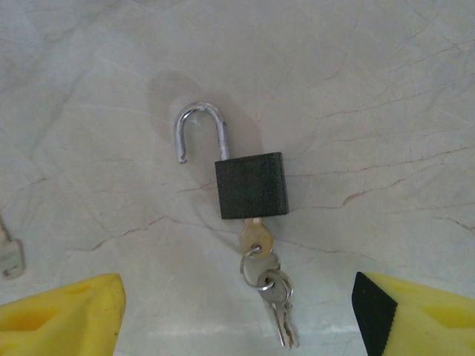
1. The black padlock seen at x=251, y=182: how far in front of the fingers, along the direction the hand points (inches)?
around 2.0 in
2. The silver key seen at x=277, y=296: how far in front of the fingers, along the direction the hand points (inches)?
around 1.3 in
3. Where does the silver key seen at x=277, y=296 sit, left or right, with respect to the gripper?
right
